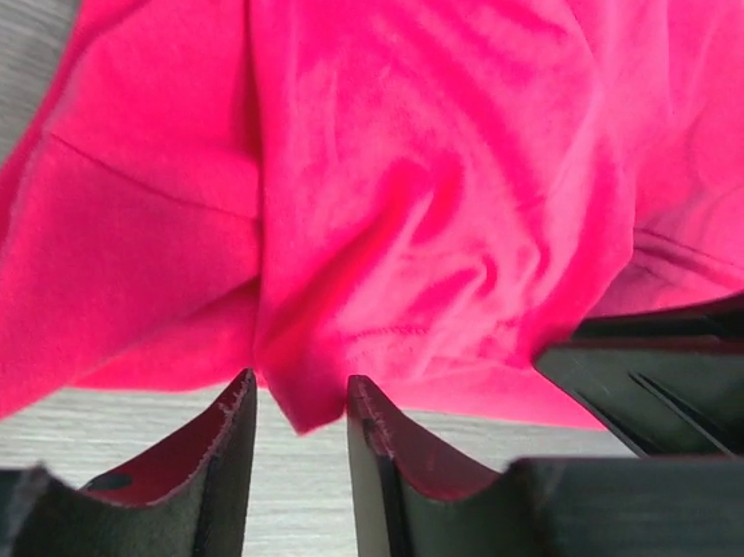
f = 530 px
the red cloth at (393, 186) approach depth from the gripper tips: 5.5 cm.
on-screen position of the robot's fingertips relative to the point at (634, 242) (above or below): Below.
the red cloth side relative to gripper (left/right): Right.
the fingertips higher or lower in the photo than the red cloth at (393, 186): Lower.
